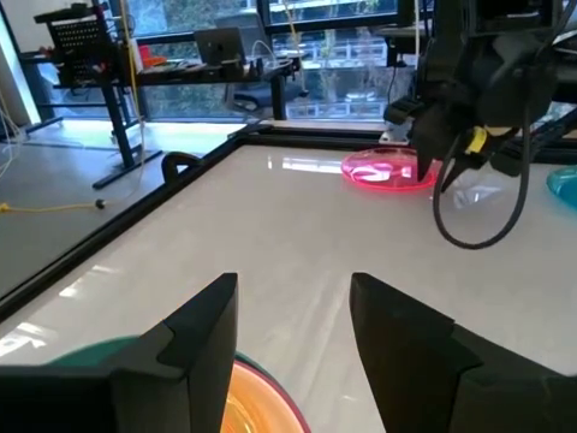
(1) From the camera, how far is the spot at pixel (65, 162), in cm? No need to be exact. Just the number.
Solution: 347
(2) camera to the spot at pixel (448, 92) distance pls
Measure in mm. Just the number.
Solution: 442
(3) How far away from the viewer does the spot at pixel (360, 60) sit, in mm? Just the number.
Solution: 2989
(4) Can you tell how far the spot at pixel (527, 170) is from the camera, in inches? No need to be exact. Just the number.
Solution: 17
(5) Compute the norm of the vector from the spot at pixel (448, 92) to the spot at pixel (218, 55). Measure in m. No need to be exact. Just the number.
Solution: 2.12
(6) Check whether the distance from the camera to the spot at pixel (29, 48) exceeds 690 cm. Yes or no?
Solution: No
